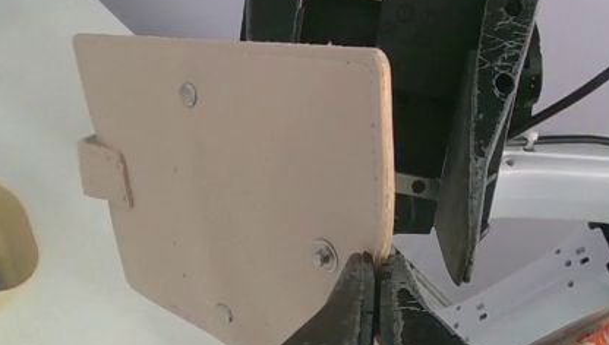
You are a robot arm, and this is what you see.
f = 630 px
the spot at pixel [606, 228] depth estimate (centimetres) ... 46.9
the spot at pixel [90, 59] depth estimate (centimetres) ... 21.2
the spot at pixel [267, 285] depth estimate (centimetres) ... 18.4
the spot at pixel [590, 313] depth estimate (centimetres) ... 48.5
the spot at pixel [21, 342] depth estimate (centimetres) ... 49.8
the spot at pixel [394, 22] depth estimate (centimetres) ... 24.9
